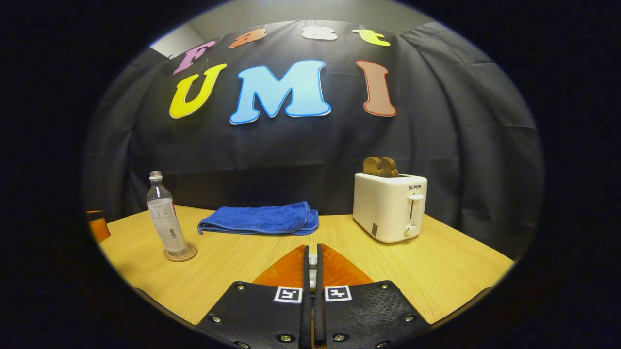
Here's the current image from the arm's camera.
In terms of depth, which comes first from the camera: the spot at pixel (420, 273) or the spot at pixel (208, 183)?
the spot at pixel (420, 273)
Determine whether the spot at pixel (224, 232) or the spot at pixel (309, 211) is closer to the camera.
the spot at pixel (224, 232)
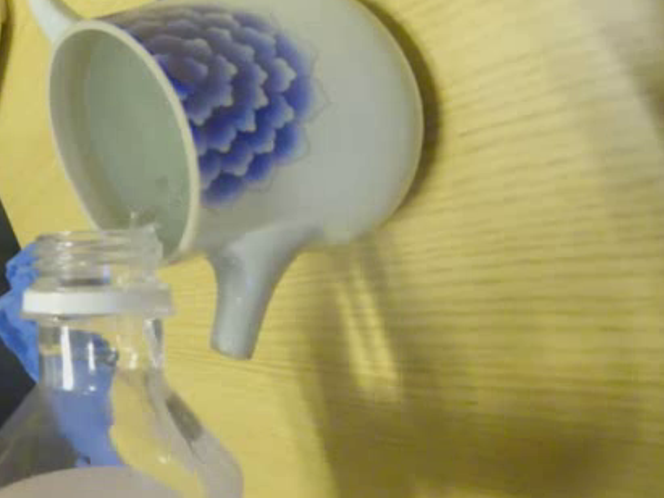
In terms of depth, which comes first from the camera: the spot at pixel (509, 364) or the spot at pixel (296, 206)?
the spot at pixel (296, 206)
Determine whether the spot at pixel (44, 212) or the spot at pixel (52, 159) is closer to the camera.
the spot at pixel (52, 159)
